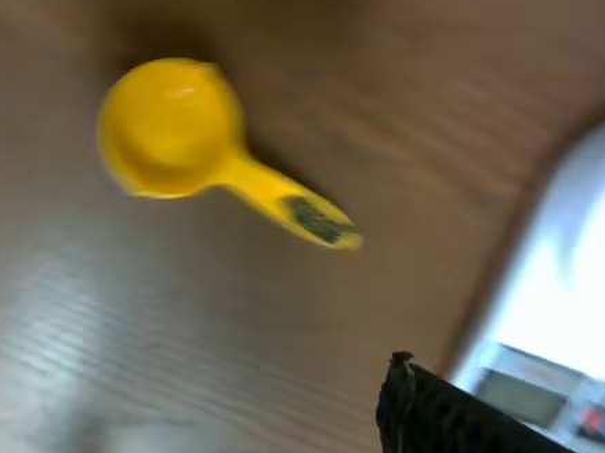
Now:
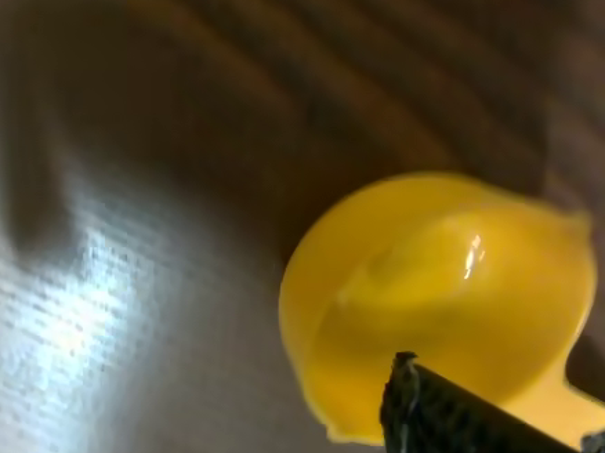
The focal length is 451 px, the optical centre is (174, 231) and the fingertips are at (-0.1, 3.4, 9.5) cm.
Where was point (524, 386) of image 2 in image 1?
[219, 164]
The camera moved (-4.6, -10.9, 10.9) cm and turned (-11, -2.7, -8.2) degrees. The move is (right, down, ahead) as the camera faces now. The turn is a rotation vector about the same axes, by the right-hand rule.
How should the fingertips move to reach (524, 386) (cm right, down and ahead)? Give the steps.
In image 1: (219, 164)
Lens distortion: small
Corrected for the turn = (219, 164) rotated by (11, 2.7, 8.2) degrees = (259, 81)
Shift in y = 81 - 386 = -305 px
Pixels from centre = 81 - 231 = -150 px
Depth = (focal length × move down - pixels from centre × move ahead) / shift = (451 × (-10.9) - (-150) × 10.9) / (-305) = (-4915.9 - (-1635)) / (-305) = -3280.9 / (-305) = 10.8 cm
Right of the camera = (x - centre x) × depth / focal length = (524 - 174) × 10.8 / 451 = 8.4 cm
Down from the camera = (y - centre y) × depth / focal length = (386 - 231) × 10.8 / 451 = 3.7 cm
Offset = (right, down, depth) - fingertips = (8.4, 3.7, 10.8) - (-0.1, 3.4, 9.5) = (8.5, 0.3, 1.3) cm
Would the fingertips close on that exact spot? no
